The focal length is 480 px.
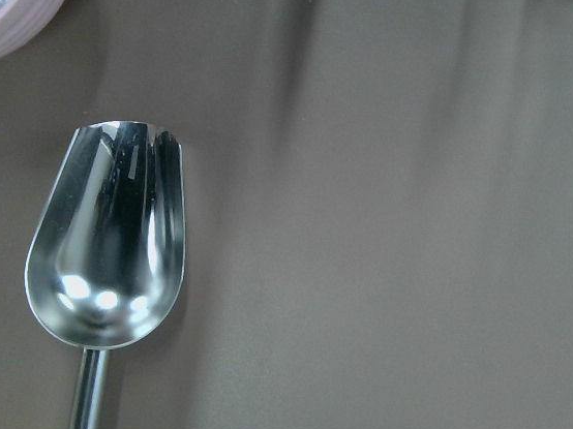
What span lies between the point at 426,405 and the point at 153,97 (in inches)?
11.58

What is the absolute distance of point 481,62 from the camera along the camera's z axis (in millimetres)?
331

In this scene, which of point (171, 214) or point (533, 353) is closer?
point (171, 214)

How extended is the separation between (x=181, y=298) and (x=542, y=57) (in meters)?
0.305

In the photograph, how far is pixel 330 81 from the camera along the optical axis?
13.05 inches

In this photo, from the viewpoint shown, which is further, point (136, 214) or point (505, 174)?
point (505, 174)

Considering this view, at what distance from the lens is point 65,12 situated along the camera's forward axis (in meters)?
0.327

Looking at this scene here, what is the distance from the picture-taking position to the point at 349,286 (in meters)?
0.342

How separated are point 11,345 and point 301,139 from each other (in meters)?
0.254

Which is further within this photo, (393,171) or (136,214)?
(393,171)

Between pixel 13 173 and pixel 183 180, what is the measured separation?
0.387 feet

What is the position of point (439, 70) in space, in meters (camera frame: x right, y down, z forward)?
(0.106, -0.100, 0.331)

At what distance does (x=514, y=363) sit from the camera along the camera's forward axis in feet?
1.137

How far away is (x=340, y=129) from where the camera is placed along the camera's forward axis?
33.4 centimetres

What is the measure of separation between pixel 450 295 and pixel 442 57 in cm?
16.8

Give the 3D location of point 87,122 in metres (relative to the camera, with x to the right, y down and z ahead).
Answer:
(-0.138, -0.064, 0.332)

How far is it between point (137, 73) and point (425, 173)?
213 millimetres

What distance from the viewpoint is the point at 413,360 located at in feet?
1.136

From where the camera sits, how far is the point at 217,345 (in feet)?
1.131

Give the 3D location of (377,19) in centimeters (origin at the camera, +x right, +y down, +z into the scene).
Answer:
(6.3, -13.5, 32.9)

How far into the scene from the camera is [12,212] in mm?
336
